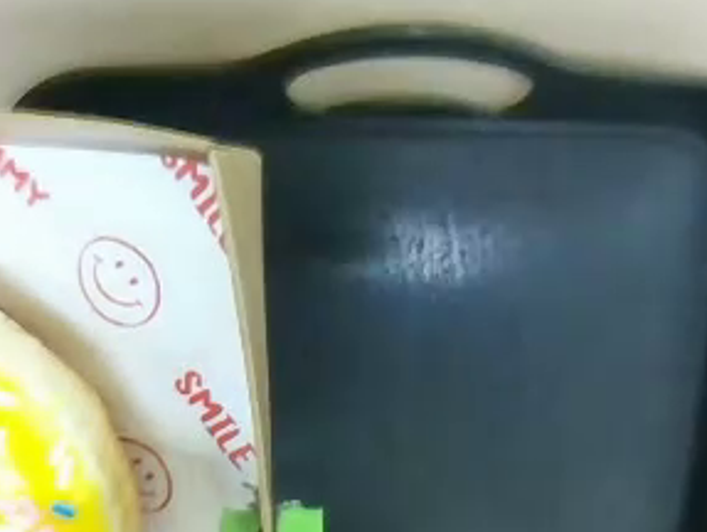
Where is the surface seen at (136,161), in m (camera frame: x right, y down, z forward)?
(-0.032, -0.016, 0.131)

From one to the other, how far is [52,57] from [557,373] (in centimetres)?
22.5

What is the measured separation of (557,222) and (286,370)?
11.5 cm

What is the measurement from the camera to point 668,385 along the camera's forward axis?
13.53 inches

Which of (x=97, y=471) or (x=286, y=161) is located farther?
(x=286, y=161)

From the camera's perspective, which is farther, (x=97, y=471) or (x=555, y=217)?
(x=555, y=217)

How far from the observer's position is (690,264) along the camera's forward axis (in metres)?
0.335

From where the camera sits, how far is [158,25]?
0.311 metres

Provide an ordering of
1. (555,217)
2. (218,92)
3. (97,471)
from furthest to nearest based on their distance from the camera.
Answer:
(555,217), (218,92), (97,471)

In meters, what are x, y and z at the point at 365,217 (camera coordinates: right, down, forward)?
(0.005, -0.017, 0.322)

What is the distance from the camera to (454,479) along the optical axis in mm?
344

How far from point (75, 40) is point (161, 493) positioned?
0.212m

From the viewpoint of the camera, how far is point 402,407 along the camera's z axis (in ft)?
1.106

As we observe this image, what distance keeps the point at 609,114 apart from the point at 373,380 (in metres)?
0.133

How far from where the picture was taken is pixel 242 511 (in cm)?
14.0

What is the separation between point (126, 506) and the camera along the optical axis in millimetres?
148

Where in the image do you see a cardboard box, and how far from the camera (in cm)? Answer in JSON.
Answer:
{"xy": [181, 240], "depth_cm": 13.5}

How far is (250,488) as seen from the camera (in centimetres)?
15.0
